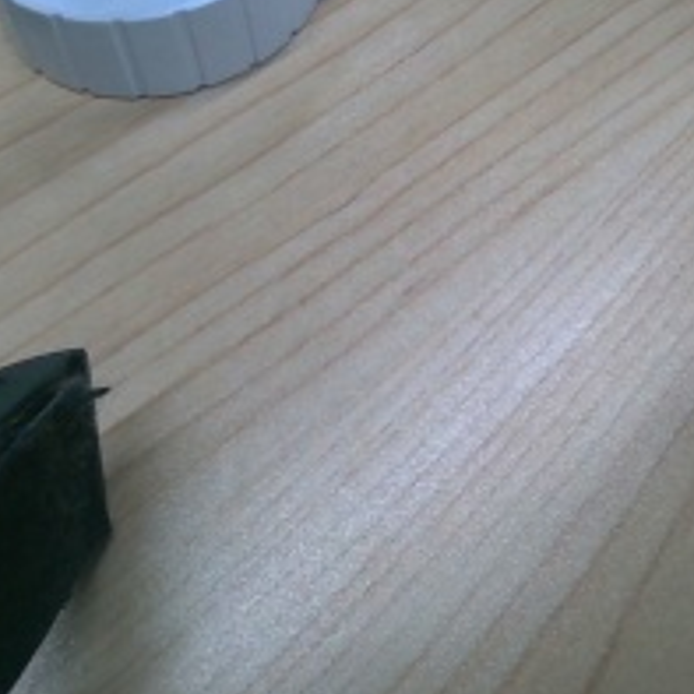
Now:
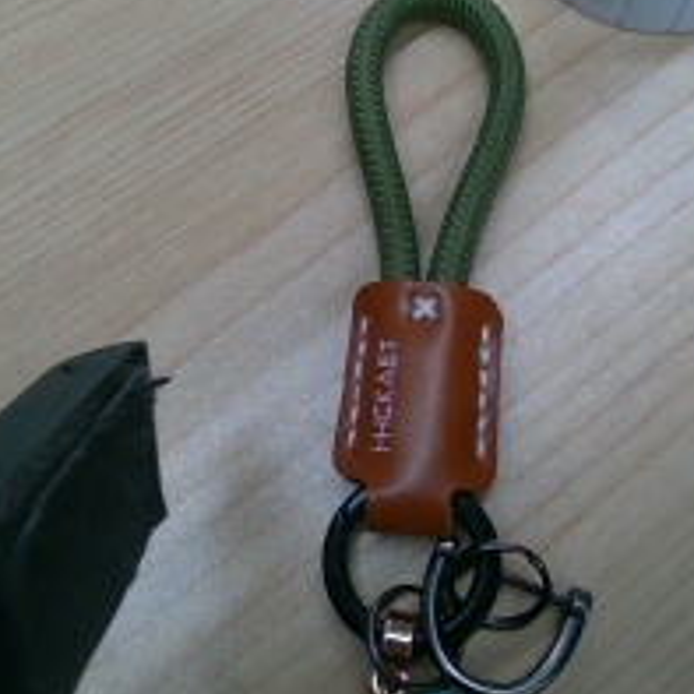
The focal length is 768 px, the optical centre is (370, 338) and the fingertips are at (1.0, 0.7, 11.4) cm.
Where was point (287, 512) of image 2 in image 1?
out of view
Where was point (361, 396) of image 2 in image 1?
out of view
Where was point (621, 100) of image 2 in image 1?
[72, 171]
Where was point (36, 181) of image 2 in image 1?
out of view
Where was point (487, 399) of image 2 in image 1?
out of view
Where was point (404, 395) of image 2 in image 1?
out of view
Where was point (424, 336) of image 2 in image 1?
out of view
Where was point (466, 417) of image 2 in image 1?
out of view
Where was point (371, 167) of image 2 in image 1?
out of view
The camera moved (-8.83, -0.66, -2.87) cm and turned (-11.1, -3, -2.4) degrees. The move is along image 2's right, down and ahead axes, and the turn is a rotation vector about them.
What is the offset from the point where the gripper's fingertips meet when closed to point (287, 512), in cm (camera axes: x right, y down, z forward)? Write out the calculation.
In image 1: out of view, so can't triangulate
Estimated depth: about 12.8 cm
Right of the camera = (x - centre x) * depth / focal length = (287 - 370) * 12.8 / 768 = -1.4 cm
Down from the camera = (y - centre y) * depth / focal length = (512 - 338) * 12.8 / 768 = 2.9 cm
Offset = (right, down, depth) - fingertips = (-1.4, 2.9, 12.8) - (1.0, 0.7, 11.4) = (-2.4, 2.2, 1.4) cm
If I closed now, would that point be between the fingertips? no
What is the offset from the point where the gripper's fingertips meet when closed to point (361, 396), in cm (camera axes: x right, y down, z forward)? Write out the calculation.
In image 1: out of view, so can't triangulate
Estimated depth: about 12.3 cm
Right of the camera = (x - centre x) * depth / focal length = (361 - 370) * 12.3 / 768 = -0.1 cm
Down from the camera = (y - centre y) * depth / focal length = (396 - 338) * 12.3 / 768 = 0.9 cm
Offset = (right, down, depth) - fingertips = (-0.1, 0.9, 12.3) - (1.0, 0.7, 11.4) = (-1.1, 0.2, 0.9) cm
If I closed now, would that point be between the fingertips? maybe
